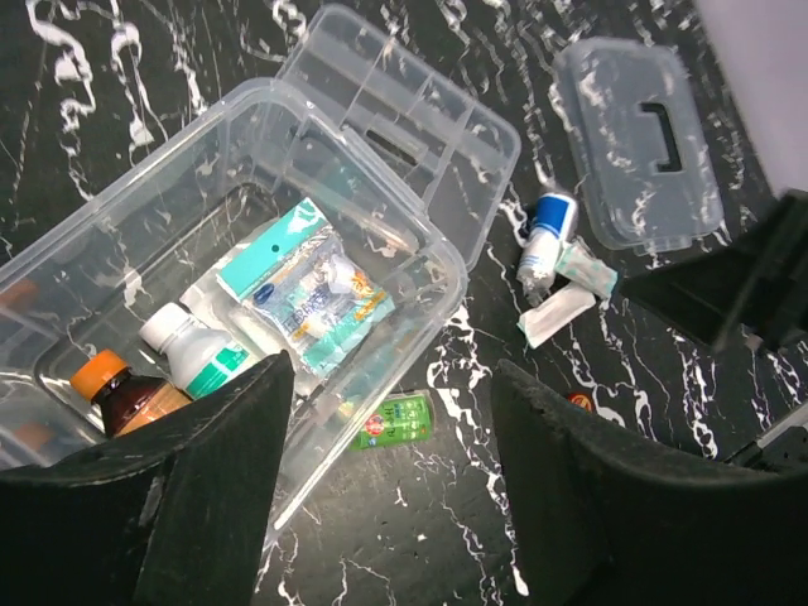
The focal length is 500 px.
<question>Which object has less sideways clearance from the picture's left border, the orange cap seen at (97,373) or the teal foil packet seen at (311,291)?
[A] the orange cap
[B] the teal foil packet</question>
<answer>[A] the orange cap</answer>
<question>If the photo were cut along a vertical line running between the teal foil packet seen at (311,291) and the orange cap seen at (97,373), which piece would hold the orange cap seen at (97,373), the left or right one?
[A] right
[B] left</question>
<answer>[B] left</answer>
